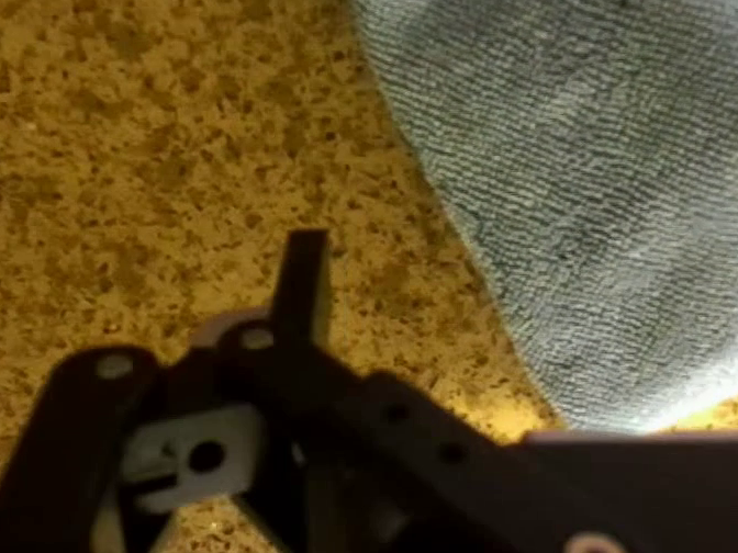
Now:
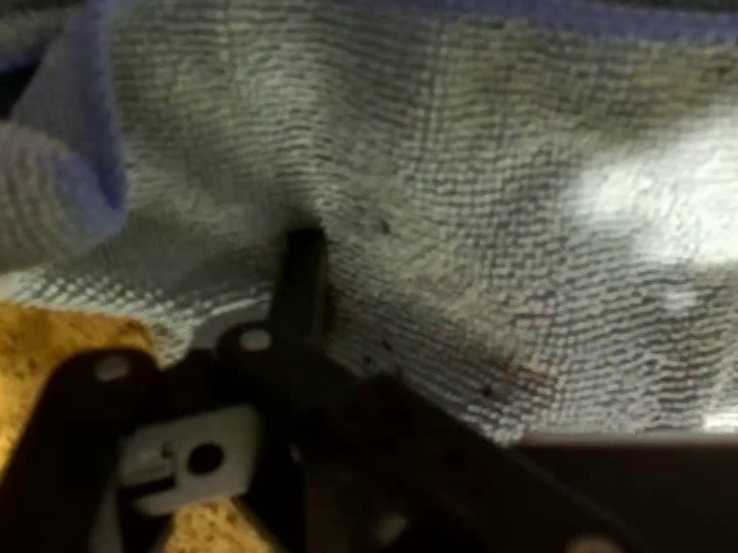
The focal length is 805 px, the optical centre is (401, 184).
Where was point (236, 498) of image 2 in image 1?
on the gripper
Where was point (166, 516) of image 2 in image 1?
on the gripper
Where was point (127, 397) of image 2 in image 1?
on the gripper
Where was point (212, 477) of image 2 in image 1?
on the gripper
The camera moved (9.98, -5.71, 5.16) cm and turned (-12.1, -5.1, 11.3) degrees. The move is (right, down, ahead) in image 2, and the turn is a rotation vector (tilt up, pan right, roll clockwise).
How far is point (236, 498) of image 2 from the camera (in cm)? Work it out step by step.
In image 1: it moves with the camera, so can't triangulate
Depth: about 11.6 cm
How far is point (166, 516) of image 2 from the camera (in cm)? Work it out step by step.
In image 1: it moves with the camera, so can't triangulate
Depth: about 11.3 cm
